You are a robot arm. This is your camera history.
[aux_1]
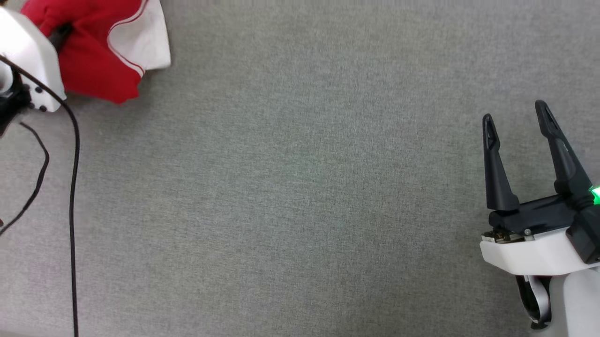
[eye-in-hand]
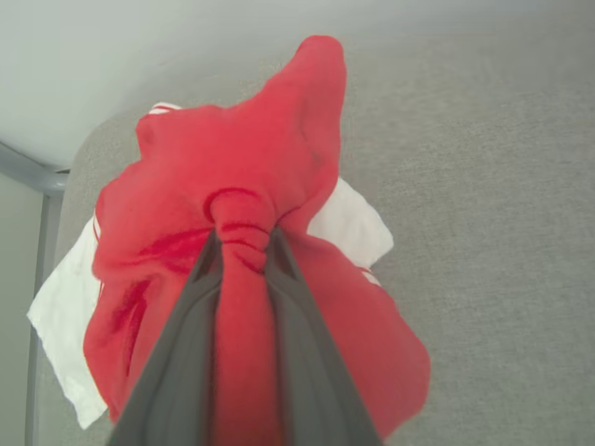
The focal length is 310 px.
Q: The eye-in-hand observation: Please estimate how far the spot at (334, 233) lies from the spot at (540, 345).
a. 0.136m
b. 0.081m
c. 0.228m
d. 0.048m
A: a. 0.136m
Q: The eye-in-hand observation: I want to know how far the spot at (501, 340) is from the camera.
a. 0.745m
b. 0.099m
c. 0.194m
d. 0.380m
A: c. 0.194m
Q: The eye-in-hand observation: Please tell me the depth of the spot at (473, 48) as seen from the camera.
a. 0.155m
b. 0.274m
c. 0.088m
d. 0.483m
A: b. 0.274m
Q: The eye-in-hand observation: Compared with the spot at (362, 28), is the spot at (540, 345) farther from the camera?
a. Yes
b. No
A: b. No
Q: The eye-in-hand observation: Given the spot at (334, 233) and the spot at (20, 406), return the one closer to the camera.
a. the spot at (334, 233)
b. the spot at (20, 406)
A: a. the spot at (334, 233)
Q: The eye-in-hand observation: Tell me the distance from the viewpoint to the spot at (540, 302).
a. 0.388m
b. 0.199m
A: b. 0.199m
